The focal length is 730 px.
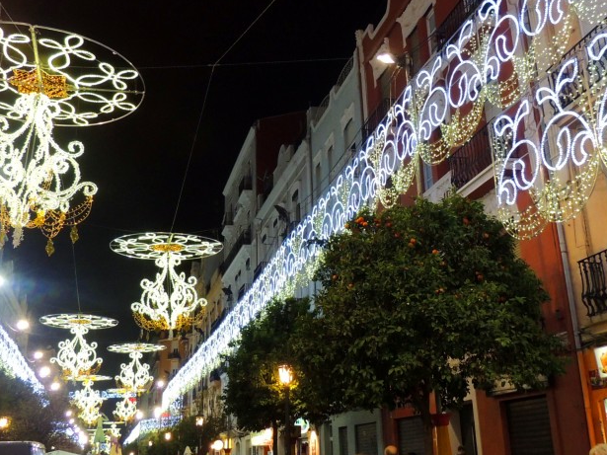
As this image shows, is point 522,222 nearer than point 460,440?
Yes

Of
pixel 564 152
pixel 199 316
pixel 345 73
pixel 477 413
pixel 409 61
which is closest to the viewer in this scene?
pixel 564 152

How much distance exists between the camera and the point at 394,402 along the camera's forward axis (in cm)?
1278

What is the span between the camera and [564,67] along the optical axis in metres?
10.8

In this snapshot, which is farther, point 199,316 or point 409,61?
point 199,316

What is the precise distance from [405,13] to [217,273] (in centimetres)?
4173

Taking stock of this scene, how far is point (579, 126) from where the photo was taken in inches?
563

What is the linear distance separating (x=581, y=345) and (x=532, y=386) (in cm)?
174

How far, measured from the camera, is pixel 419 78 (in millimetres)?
16224

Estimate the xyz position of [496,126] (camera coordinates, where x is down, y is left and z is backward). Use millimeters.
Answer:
(-2221, -4261, -15894)

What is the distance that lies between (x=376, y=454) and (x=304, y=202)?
1254 cm

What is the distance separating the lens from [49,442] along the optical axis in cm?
4766

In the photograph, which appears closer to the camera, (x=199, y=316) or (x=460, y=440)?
(x=460, y=440)

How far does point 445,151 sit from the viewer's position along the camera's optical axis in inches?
716

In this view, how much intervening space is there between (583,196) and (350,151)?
49.8 ft

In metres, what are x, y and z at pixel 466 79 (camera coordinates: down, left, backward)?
(-2.98, -3.28, -14.50)

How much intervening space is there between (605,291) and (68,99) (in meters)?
11.0

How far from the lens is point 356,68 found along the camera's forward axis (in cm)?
2685

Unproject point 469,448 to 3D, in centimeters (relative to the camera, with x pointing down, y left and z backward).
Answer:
(547, -411, -1826)

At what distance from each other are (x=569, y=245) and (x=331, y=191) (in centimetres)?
950

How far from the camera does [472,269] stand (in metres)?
12.6

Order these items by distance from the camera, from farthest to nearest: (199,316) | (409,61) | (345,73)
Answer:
(199,316) > (345,73) > (409,61)

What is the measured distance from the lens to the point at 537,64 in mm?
15027
